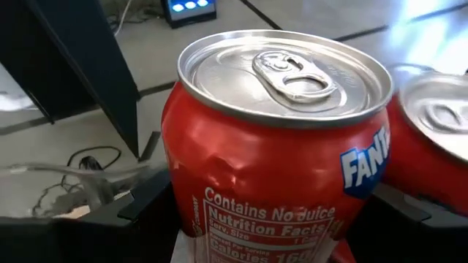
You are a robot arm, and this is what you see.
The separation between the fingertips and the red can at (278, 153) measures 5.3 centimetres.
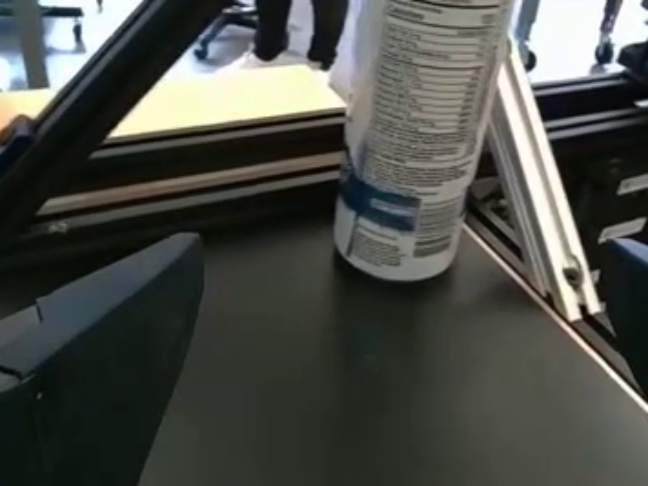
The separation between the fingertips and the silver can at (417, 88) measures 12.1 centimetres.
